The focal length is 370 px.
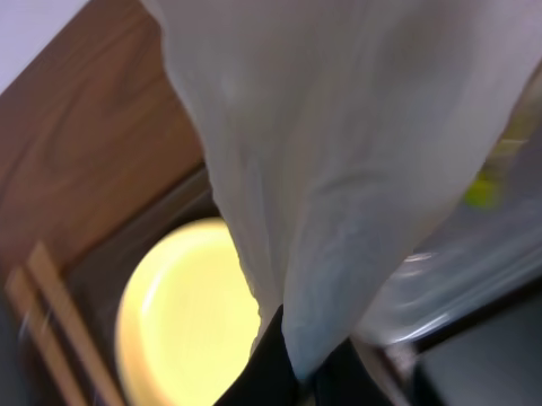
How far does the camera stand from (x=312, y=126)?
0.27 metres

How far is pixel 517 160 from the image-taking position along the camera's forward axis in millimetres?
224

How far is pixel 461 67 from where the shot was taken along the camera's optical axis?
0.23 m

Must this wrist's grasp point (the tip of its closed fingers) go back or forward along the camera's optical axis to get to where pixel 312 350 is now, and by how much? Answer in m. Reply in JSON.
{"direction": "back", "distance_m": 0.019}

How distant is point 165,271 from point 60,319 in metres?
0.14

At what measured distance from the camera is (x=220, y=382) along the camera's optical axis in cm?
30.0

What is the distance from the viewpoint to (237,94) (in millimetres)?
301

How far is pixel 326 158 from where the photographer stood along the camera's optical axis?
25.6 cm

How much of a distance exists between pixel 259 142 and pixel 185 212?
3.44 inches

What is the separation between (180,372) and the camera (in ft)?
1.03

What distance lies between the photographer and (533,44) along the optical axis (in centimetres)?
21.9

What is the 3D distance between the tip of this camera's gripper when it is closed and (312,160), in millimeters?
182

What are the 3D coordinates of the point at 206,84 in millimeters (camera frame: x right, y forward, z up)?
(-54, 314, 101)

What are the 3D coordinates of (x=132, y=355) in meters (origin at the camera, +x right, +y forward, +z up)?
(-0.116, 0.318, -0.129)

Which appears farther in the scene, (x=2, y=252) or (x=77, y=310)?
(x=2, y=252)

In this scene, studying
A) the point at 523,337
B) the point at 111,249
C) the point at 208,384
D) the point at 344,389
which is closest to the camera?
the point at 344,389

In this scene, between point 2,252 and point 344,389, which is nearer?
point 344,389

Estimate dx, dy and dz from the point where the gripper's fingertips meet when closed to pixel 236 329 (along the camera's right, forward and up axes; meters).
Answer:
(-0.035, 0.201, -0.067)

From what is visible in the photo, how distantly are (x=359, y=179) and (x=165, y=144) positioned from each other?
0.588 feet

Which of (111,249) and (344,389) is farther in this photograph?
(111,249)

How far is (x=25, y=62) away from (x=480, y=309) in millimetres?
469

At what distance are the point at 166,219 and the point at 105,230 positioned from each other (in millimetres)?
71

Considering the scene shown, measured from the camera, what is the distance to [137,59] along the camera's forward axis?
34.5 cm

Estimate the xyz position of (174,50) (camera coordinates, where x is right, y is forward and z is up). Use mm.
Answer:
(-83, 326, 134)

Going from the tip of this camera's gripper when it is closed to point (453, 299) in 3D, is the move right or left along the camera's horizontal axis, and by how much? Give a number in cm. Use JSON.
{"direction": "right", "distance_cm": 11.6}

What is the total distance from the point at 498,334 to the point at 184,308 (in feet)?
0.78

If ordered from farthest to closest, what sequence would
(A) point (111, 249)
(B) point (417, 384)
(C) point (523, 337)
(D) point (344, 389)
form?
1. (A) point (111, 249)
2. (B) point (417, 384)
3. (C) point (523, 337)
4. (D) point (344, 389)
